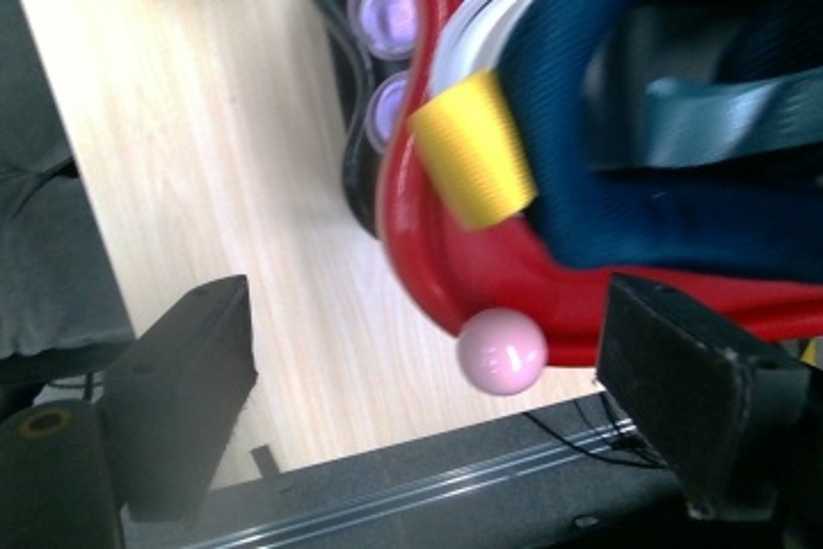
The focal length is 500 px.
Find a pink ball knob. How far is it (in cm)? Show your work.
Pixel: (499, 348)
Opposite edges: (458, 352), (547, 352)
Span in pixels = 547 − 458 = 89 px
Real span ≈ 3.0 cm
Depth = focal length × real span ÷ span in pixels = 500 × 3.0 ÷ 89 = 16.9 cm
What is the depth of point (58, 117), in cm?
55.9
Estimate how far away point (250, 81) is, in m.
0.454
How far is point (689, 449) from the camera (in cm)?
7.4
